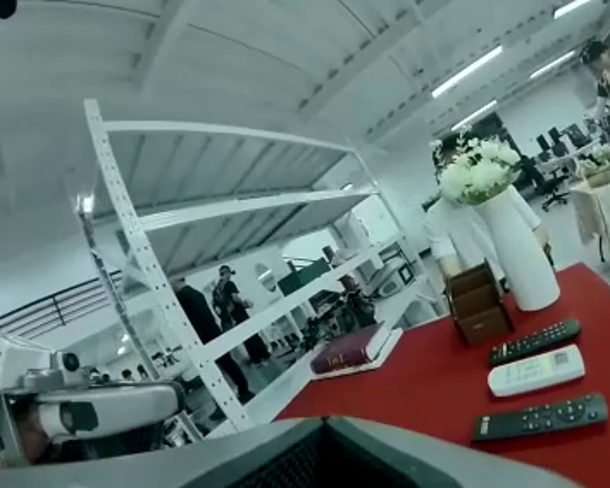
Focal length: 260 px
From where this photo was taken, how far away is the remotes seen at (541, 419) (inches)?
Depth: 6.9 inches.
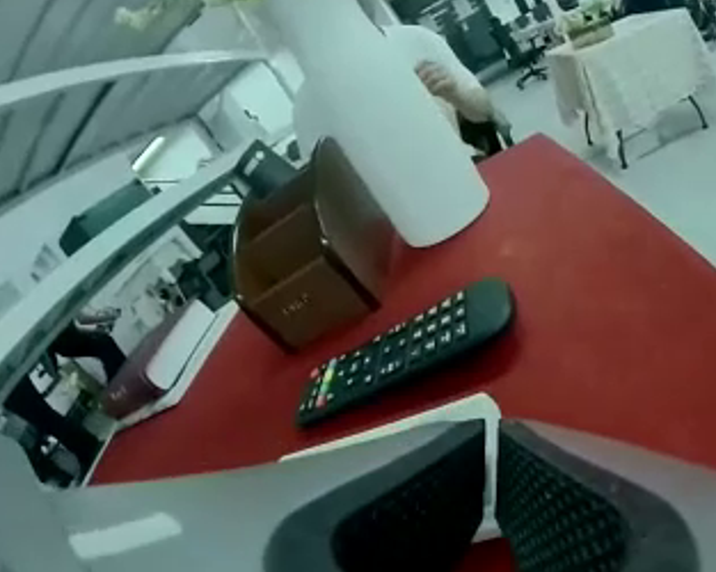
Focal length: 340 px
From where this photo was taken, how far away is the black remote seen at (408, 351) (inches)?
Depth: 7.2 inches.
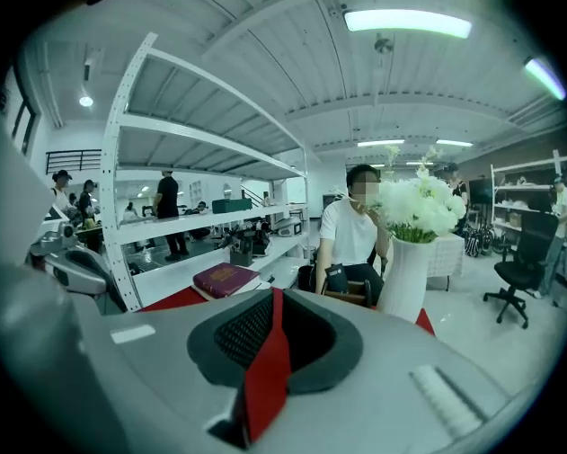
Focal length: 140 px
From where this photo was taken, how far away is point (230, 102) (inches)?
Depth: 29.3 inches.
